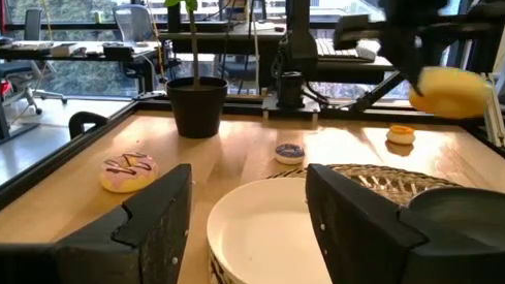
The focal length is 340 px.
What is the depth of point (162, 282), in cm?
7.2
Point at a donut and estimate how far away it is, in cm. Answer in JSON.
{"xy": [451, 95], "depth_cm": 34.2}
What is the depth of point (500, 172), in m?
0.475
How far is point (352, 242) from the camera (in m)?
0.077
